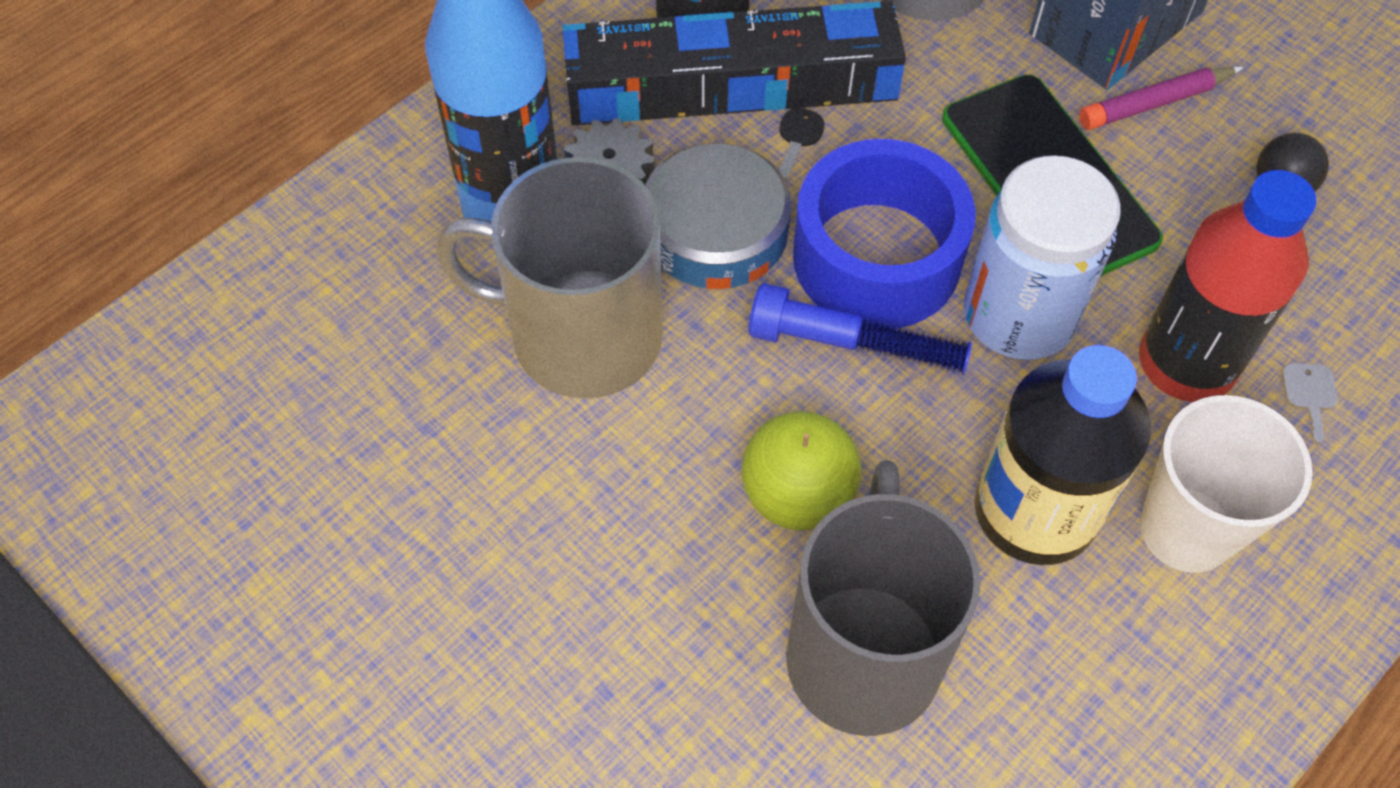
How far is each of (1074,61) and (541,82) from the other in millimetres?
359

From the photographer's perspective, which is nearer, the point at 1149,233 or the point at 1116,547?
the point at 1116,547

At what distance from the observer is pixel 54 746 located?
704 millimetres

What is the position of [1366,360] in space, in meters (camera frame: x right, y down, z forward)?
(0.374, -0.019, 0.827)

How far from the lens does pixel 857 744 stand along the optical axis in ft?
2.358

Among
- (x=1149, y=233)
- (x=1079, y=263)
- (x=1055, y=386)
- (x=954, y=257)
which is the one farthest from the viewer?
(x=1149, y=233)

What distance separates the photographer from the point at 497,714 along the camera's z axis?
725 millimetres

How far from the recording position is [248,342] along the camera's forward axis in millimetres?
828

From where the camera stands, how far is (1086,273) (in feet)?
2.462

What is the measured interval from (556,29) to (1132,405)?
18.13 inches

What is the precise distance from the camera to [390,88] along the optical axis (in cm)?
203.3

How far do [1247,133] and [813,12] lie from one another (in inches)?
10.92

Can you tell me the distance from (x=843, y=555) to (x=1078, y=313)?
0.199 m

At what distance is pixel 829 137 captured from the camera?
90.2cm

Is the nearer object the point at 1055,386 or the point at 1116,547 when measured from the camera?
the point at 1055,386

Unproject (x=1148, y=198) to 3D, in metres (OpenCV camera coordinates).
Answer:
(0.268, -0.117, 0.881)

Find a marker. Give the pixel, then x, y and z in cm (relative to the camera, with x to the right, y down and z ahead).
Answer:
(1153, 96), at (27.8, -18.2, 90.3)

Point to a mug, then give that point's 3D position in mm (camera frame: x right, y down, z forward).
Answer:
[573, 249], at (-71, -81, 828)

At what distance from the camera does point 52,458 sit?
79.2cm
